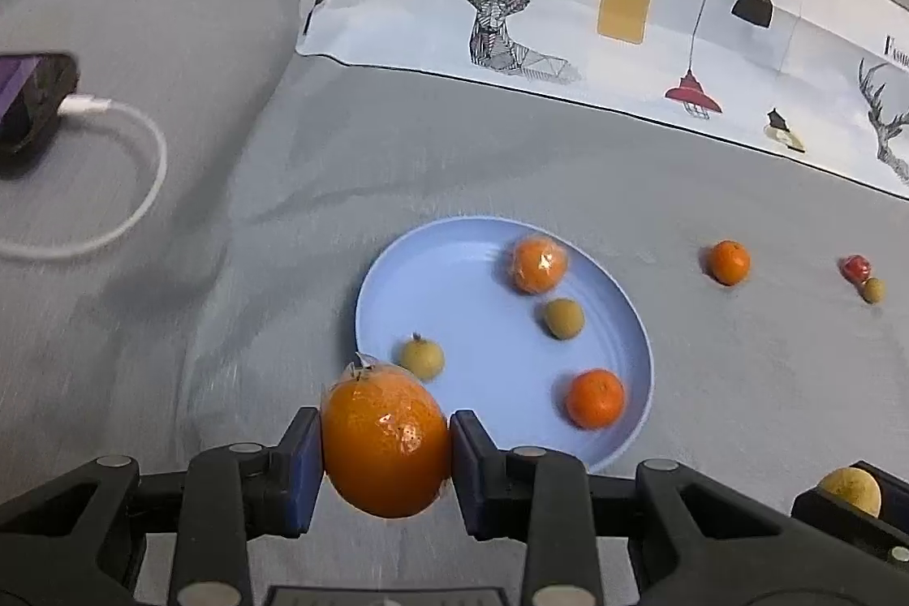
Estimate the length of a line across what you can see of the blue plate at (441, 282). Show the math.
True span ≈ 20.1 cm
Opposite edges: (383, 251), (647, 415)
Span in pixels = √((647 - 383)² + (415 - 251)²) = 311 px
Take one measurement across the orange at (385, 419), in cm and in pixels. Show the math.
True span ≈ 3.8 cm
Opposite edges: (383, 362), (389, 518)
Span in pixels = √((389 - 383)² + (518 - 362)²) = 156 px
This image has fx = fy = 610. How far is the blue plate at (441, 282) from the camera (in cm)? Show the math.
Depth = focal length × true span / span in pixels = 610 × 20.1 / 311 = 39.4 cm
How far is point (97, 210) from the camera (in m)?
0.225
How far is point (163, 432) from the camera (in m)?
0.280
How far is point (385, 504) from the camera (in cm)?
13.0
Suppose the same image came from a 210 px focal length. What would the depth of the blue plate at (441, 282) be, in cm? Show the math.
Depth = focal length × true span / span in pixels = 210 × 20.1 / 311 = 13.6 cm
